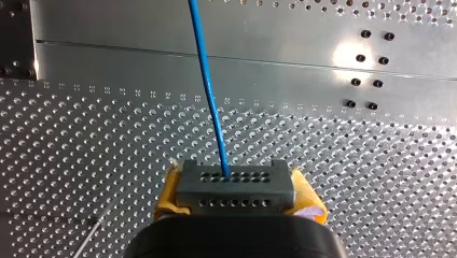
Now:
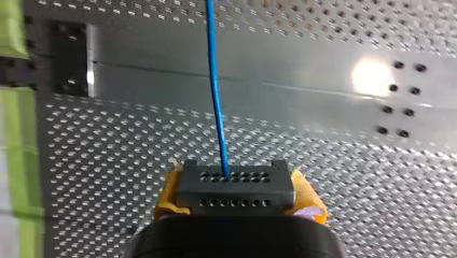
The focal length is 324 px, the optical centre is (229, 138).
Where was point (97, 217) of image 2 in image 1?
[54, 209]
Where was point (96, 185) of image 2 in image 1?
[51, 175]
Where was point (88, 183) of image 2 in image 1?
[42, 173]
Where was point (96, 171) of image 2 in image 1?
[50, 160]
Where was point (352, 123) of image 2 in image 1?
[319, 97]
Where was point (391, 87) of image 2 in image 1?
[359, 57]
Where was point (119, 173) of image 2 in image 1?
[75, 161]
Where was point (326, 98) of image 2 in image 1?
[291, 71]
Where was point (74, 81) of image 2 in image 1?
[18, 63]
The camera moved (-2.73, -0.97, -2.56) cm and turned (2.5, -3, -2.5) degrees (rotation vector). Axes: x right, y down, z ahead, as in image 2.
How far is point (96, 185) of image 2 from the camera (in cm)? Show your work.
In image 1: (51, 175)
Lens distortion: small
With the camera's turn undone = (51, 175) rotated by (-2.5, 3, 2.5) degrees = (70, 181)
Shift in x = 70 - 96 = -26 px
Pixels from centre = 70 - 229 = -159 px
Depth = (focal length · move right - pixels from centre · move ahead) / shift = (324 · (-2.73) - (-159) · (-2.56)) / (-26) = (-884.52 - 407.04) / (-26) = -1291.56 / (-26) = 49.7 cm
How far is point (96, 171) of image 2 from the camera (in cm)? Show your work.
In image 1: (50, 160)
Lens distortion: small
With the camera's turn undone = (50, 160) rotated by (-2.5, 3, 2.5) degrees = (70, 166)
Shift in x = 70 - 96 = -26 px
Pixels from centre = 70 - 229 = -159 px
Depth = (focal length · move right - pixels from centre · move ahead) / shift = (324 · (-2.73) - (-159) · (-2.56)) / (-26) = (-884.52 - 407.04) / (-26) = -1291.56 / (-26) = 49.7 cm
